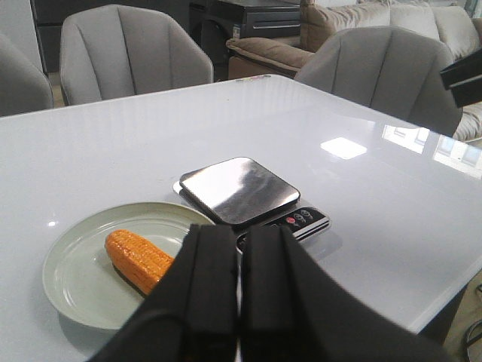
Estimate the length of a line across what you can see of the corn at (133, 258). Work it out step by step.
Physical size ≈ 4.7 cm
Endpoints: (120, 274), (148, 240)
Size in pixels = sqrt((148 - 120)^2 + (274 - 240)^2) = 44 px
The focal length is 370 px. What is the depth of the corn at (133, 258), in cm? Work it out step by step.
Distance = focal length * physical size / size in pixels = 370 * 4.7 / 44 = 39.5 cm
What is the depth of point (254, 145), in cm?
74.3
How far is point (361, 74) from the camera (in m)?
1.17
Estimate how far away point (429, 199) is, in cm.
61.4
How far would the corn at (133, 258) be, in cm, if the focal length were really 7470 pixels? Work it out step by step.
Distance = focal length * physical size / size in pixels = 7470 * 4.7 / 44 = 797.9 cm
